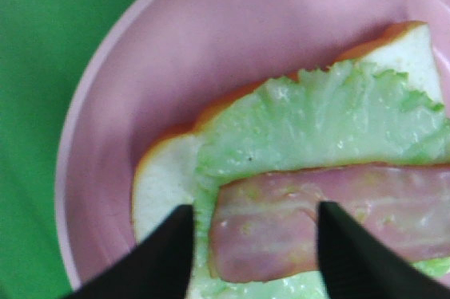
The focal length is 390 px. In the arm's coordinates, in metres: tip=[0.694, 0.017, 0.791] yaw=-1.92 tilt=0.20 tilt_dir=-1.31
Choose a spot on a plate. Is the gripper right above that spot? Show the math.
Plate: pixel (228, 21)
Spot straight below the gripper: (242, 200)
Error right in the picture ≈ -0.003 m
Error up in the picture ≈ 0.063 m
Picture right, in the arm's axes = (cos(yaw), sin(yaw)) = (cos(-1.92), sin(-1.92)) = (-0.342, -0.940)
Picture up, in the arm's axes = (-sin(yaw), cos(yaw)) = (0.940, -0.342)
Move = error right * picture right + error up * picture up = -0.003 * (-0.342, -0.940) + 0.063 * (0.940, -0.342) = (0.060, -0.019) m
New position = tip + move = (0.694, 0.017) + (0.060, -0.019) = (0.754, -0.002) m
Distance to move = sqrt(0.060^2 + (-0.019)^2) = 0.063 m
Lined up (within 0.02 m)? 0.063 >= 0.02, so no
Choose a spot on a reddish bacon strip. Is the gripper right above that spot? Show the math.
Reddish bacon strip: pixel (448, 209)
Spot straight below the gripper: (242, 200)
Error right in the picture ≈ 0.082 m
Error up in the picture ≈ -0.009 m
Picture right, in the arm's axes = (cos(yaw), sin(yaw)) = (cos(-1.92), sin(-1.92)) = (-0.342, -0.940)
Picture up, in the arm's axes = (-sin(yaw), cos(yaw)) = (0.940, -0.342)
Move = error right * picture right + error up * picture up = 0.082 * (-0.342, -0.940) + (-0.009) * (0.940, -0.342) = (-0.037, -0.074) m
New position = tip + move = (0.694, 0.017) + (-0.037, -0.074) = (0.657, -0.057) m
Distance to move = sqrt((-0.037)^2 + (-0.074)^2) = 0.083 m
Lined up (within 0.02 m)? 0.083 >= 0.02, so no
